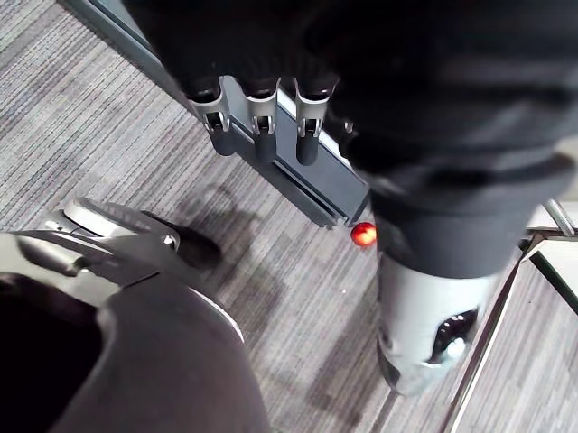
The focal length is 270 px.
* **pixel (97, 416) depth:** 8.8 cm
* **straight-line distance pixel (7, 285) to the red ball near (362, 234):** 58.5 cm
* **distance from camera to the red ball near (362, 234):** 63.5 cm
